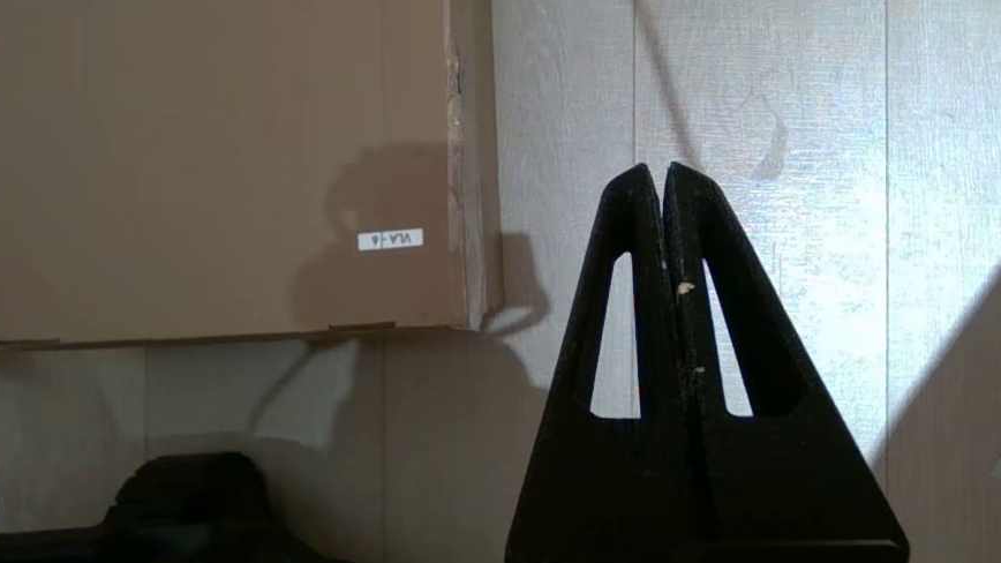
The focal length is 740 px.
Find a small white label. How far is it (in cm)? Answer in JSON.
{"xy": [403, 238], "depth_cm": 48.9}
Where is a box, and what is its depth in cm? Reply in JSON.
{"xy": [223, 155], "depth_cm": 49.5}
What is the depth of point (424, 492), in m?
0.623
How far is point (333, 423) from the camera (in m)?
0.629
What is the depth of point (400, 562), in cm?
61.7
